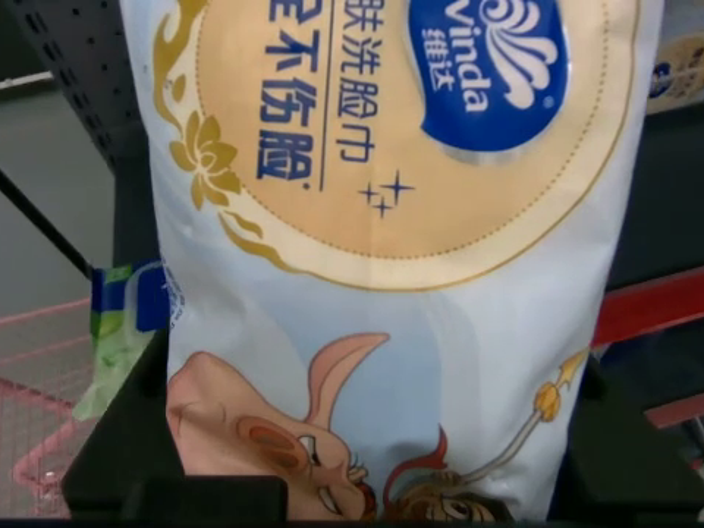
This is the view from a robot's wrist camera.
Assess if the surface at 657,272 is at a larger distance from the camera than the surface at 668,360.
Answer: no
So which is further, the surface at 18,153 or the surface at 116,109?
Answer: surface at 18,153
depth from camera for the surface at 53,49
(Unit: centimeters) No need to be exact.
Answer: 42
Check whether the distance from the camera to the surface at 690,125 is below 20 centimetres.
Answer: no
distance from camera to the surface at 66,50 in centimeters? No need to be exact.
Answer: 42
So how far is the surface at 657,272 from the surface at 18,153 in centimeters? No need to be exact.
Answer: 241
